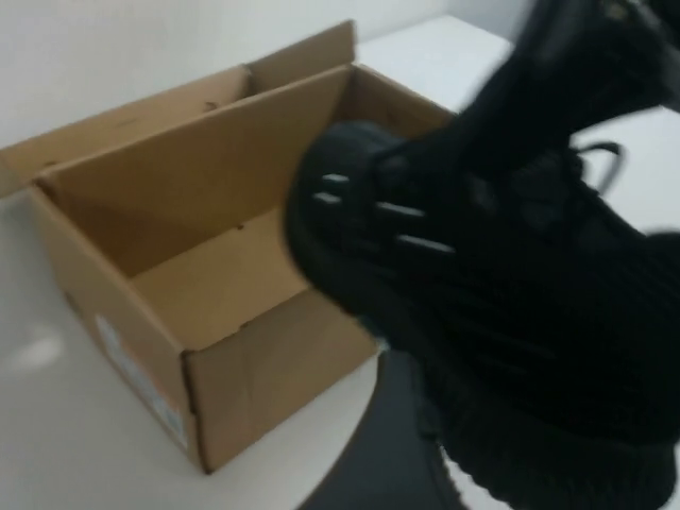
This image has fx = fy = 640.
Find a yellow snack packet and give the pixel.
no yellow snack packet in this image
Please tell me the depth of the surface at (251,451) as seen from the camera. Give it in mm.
approx. 451 mm
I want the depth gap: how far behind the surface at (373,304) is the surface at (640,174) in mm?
approx. 447 mm
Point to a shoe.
(510,298)
